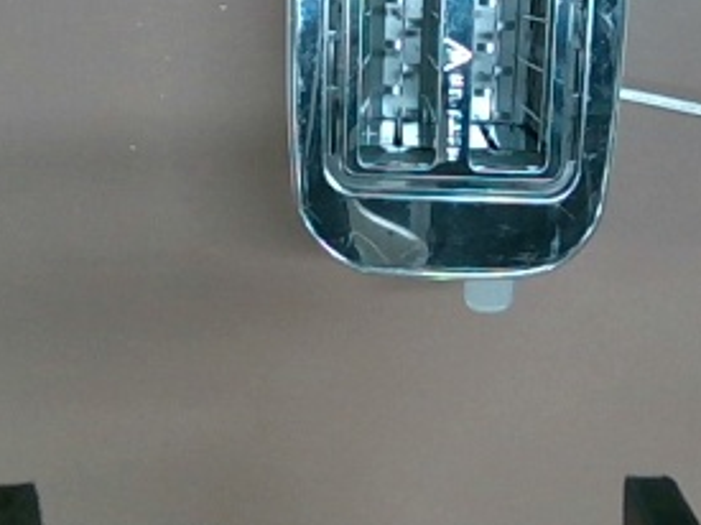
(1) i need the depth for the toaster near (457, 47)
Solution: 44.7 cm.
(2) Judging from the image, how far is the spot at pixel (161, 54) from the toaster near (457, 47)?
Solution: 24.9 cm.
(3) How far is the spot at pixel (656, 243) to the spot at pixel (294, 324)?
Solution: 24.7 cm.
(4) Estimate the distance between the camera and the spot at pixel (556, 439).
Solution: 68.9 cm.
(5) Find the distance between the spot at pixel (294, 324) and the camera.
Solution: 67.4 cm.
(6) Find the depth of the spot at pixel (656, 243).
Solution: 64.7 cm.
